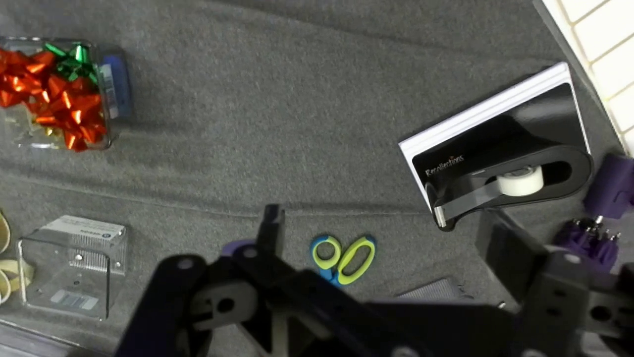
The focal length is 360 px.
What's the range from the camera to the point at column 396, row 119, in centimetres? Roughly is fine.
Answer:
44 cm
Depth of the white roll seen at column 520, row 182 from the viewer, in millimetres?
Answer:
380 mm
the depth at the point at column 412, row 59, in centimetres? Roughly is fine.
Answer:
41 cm
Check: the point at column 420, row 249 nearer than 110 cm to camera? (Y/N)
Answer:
Y
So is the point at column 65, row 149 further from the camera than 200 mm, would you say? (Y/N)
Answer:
Y
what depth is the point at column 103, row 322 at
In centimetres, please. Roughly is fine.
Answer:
56 cm
